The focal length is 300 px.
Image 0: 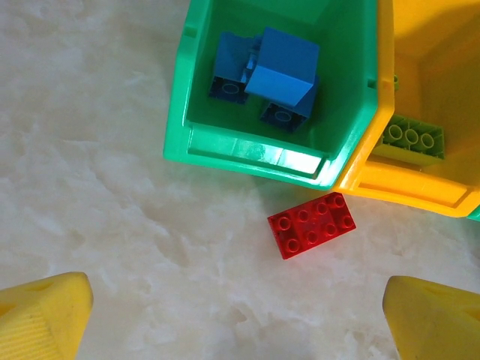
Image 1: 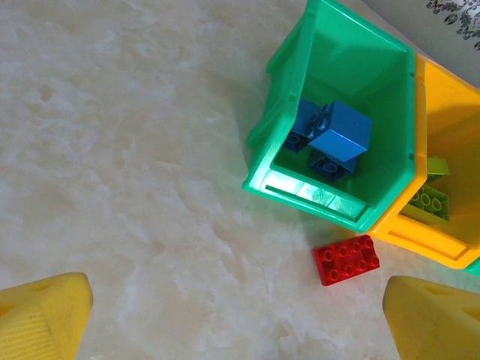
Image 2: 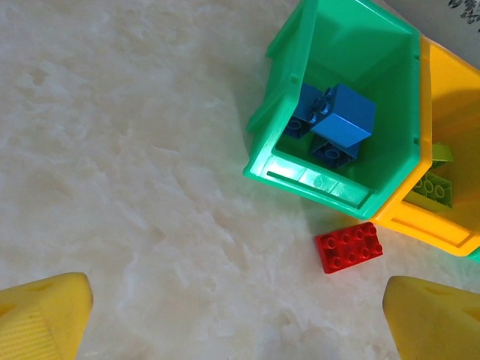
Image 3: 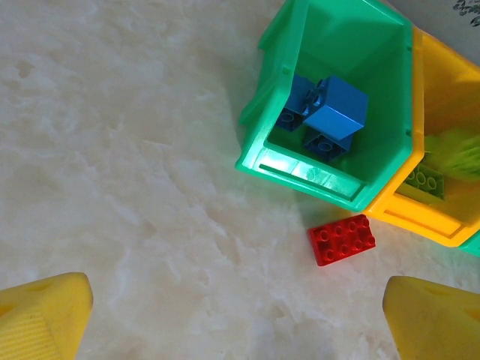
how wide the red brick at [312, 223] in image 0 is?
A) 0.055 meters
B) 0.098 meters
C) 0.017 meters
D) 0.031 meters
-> D)
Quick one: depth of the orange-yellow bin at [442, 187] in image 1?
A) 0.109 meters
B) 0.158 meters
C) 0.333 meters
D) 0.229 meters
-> C)
